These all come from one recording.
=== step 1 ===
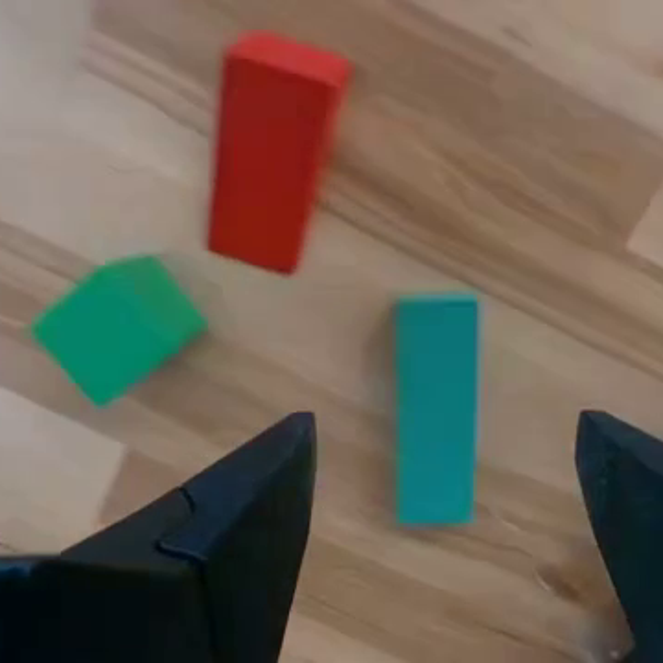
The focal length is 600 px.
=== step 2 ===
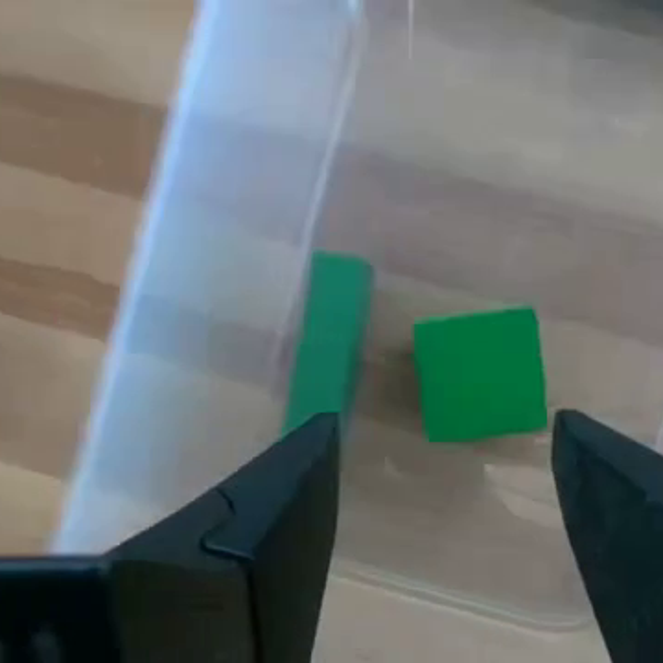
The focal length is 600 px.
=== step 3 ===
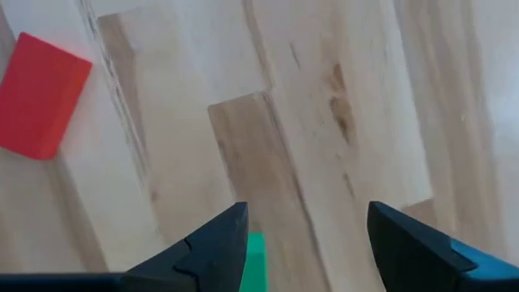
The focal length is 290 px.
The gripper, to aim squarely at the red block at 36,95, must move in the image up.
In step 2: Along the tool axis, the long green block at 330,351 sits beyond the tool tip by 5 cm.
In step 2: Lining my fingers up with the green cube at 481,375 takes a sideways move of 1 cm right.
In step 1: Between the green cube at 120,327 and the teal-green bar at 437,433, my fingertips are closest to the teal-green bar.
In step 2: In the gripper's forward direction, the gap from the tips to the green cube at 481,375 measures 4 cm.
